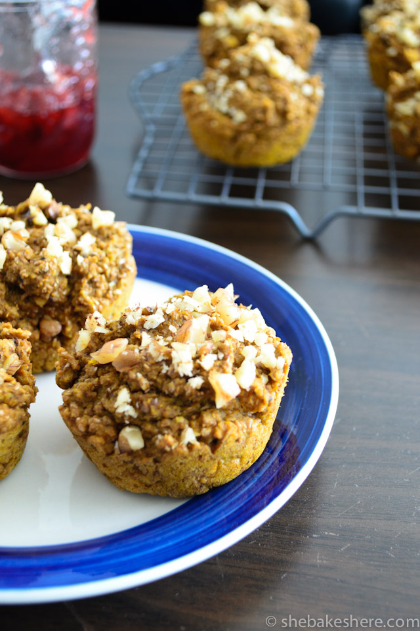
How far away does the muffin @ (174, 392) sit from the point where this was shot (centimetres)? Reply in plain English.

The distance from the camera to the muffin @ (174, 392) is 29.7 cm.

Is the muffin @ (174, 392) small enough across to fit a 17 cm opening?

Yep

